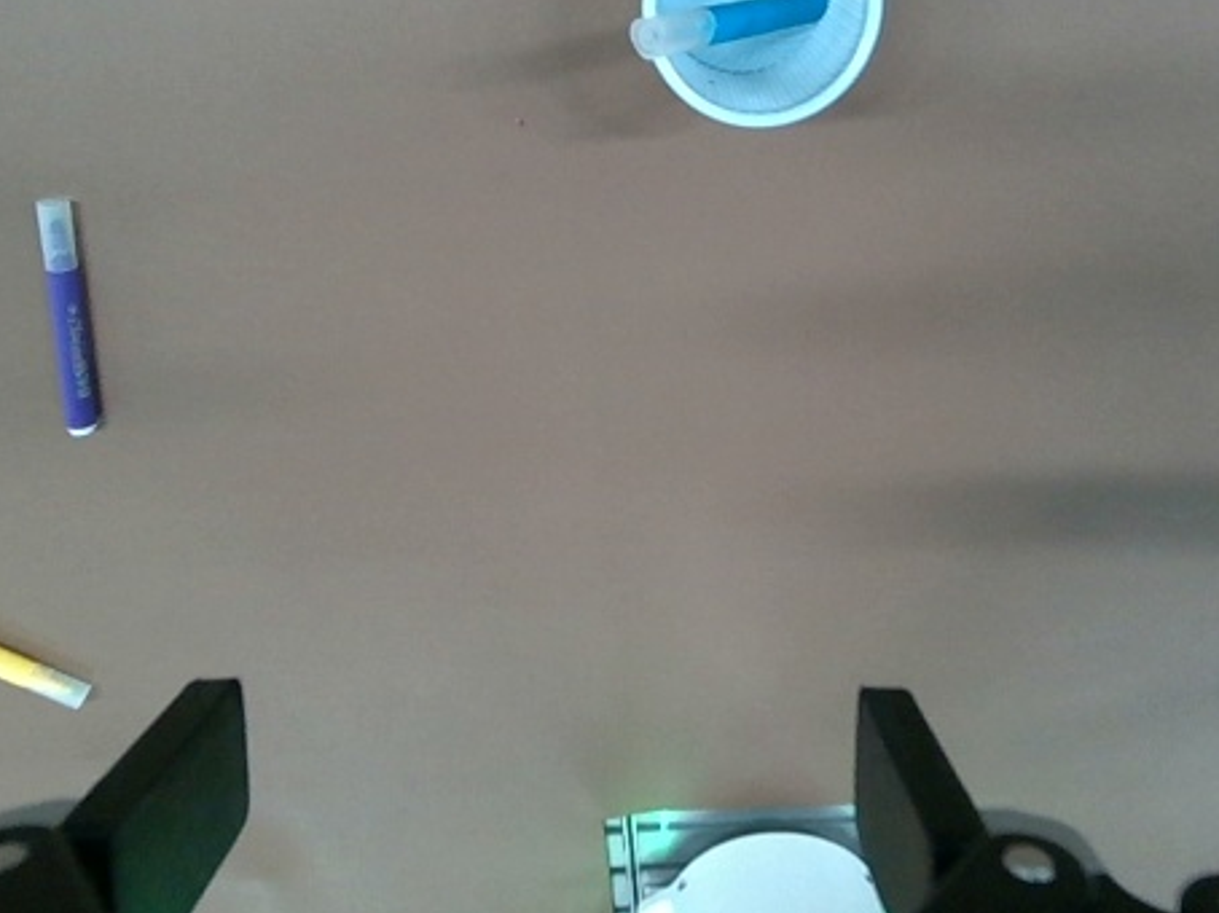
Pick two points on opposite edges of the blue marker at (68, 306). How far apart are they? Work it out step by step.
True size ≈ 12.8 cm
Opposite edges: (54, 200), (85, 432)
Size in pixels = √((85 - 54)² + (432 - 200)²) = 234 px
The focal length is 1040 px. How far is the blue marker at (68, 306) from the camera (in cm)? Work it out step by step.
Distance = focal length × true size / size in pixels = 1040 × 12.8 / 234 = 56.9 cm
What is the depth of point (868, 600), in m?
0.611
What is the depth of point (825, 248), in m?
0.527
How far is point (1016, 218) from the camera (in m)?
0.519
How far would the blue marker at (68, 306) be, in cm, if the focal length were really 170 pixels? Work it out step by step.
Distance = focal length × true size / size in pixels = 170 × 12.8 / 234 = 9.3 cm
